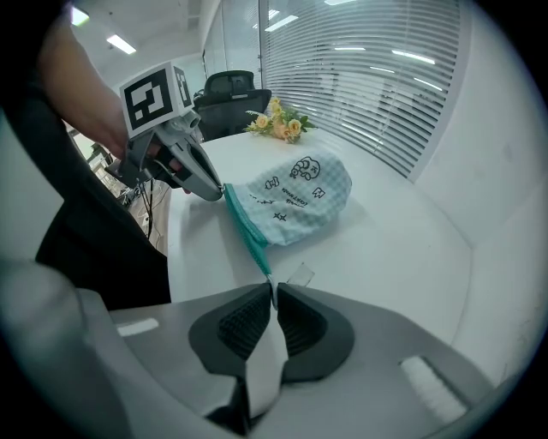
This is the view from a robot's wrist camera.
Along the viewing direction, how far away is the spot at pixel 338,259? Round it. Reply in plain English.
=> Looking through the camera, the spot at pixel 338,259 is about 16 centimetres away.
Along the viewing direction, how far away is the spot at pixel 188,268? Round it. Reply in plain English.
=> Looking through the camera, the spot at pixel 188,268 is about 15 centimetres away.
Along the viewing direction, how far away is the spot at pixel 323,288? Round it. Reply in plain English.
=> Looking through the camera, the spot at pixel 323,288 is about 14 centimetres away.
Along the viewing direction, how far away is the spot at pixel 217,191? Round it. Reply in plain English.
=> Looking through the camera, the spot at pixel 217,191 is about 19 centimetres away.
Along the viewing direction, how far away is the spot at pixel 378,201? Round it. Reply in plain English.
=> Looking through the camera, the spot at pixel 378,201 is about 23 centimetres away.
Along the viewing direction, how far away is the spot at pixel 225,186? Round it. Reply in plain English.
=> Looking through the camera, the spot at pixel 225,186 is about 20 centimetres away.
